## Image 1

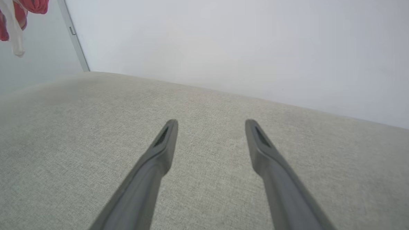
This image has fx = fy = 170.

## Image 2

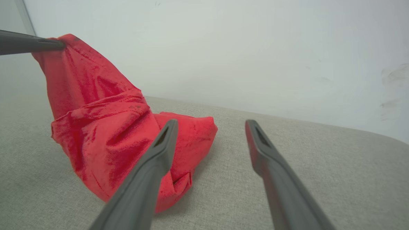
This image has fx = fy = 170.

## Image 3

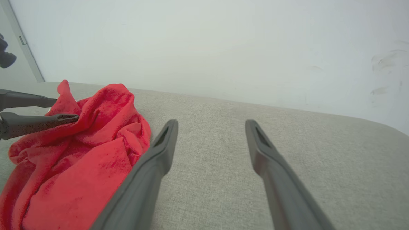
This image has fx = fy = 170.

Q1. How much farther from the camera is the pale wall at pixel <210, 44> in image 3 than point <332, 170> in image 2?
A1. 294 millimeters

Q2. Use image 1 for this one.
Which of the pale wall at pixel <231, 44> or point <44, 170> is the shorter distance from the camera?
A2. Point <44, 170>

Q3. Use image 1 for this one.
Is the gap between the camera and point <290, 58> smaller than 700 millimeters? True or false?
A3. True

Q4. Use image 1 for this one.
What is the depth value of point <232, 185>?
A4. 185 millimeters

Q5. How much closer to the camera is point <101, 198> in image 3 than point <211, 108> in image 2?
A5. 276 millimeters

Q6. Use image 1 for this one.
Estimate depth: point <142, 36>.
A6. 650 millimeters

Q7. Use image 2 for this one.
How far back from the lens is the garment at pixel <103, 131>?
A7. 181 millimeters

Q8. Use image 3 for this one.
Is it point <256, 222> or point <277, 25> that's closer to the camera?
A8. Point <256, 222>

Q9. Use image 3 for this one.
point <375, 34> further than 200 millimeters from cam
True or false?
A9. True

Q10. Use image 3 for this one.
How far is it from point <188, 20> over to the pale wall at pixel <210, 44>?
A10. 97 millimeters

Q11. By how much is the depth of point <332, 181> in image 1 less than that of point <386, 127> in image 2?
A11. 309 millimeters

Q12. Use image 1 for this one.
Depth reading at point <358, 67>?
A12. 411 millimeters

